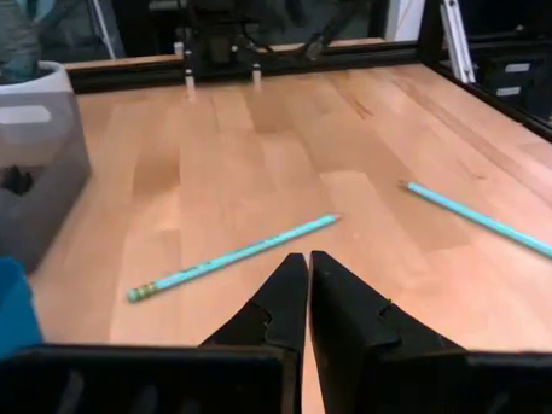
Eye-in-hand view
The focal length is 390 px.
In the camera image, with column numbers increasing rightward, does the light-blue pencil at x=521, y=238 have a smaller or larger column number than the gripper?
larger
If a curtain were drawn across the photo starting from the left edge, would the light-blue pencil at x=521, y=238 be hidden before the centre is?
no
